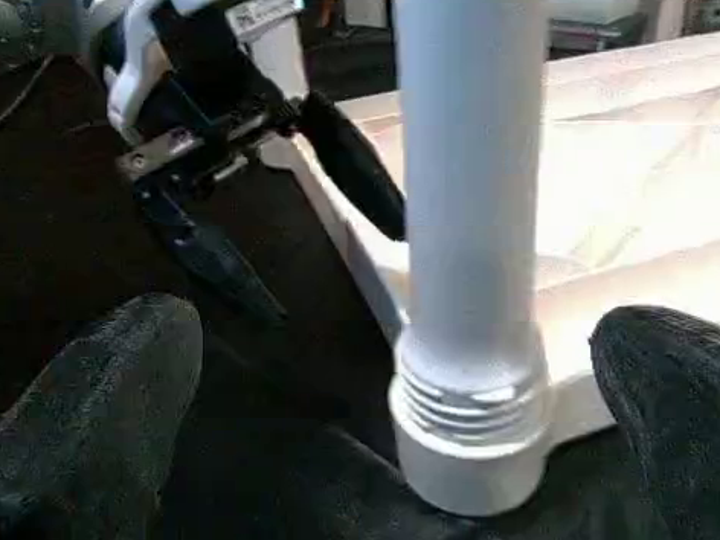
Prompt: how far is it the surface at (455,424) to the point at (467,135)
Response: Around 95 mm.

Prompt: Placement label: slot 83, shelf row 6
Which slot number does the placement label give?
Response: The label gives slot 83.

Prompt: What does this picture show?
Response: A white cylindrical post with a ringed, wider base stands between two dark gripper fingers, with another robot gripper at the upper left and a brightly lit pale surface behind.

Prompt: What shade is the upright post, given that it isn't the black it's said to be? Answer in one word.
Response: White

